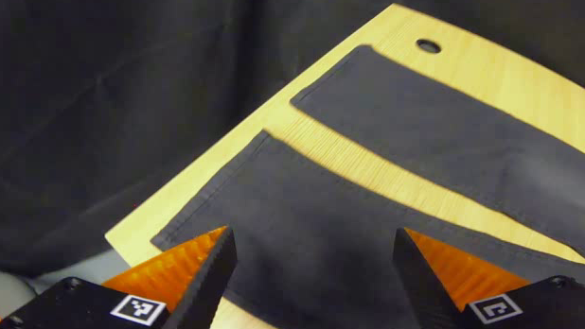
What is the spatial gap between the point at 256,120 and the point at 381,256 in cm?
22.7

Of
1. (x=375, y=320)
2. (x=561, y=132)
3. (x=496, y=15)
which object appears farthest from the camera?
(x=496, y=15)

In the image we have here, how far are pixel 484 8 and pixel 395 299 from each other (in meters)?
0.595

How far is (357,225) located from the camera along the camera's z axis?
277 mm

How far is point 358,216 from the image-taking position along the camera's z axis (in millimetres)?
283

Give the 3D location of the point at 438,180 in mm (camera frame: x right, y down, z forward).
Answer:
(155, 25, 300)

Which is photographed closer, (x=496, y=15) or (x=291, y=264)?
(x=291, y=264)

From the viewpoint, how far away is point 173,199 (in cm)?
30.3

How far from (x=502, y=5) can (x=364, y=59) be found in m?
0.329

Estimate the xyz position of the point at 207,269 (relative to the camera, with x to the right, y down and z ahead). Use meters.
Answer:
(-0.034, 0.050, 0.114)

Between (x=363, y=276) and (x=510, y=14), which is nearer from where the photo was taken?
(x=363, y=276)

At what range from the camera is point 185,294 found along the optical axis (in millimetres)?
95

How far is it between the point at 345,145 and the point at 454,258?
233 mm

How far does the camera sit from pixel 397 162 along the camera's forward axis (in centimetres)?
31.8

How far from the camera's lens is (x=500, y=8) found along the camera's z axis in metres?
0.406

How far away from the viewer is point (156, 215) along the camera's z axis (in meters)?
0.292

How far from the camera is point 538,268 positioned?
0.220 meters

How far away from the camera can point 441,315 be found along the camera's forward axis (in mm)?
81

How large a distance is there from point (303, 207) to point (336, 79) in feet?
0.697

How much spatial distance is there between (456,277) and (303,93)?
1.088ft

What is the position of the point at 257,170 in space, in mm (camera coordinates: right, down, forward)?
(-37, 8, 316)

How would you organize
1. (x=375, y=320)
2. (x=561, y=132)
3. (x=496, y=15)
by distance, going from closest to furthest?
(x=375, y=320)
(x=561, y=132)
(x=496, y=15)

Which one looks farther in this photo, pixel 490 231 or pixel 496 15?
pixel 496 15
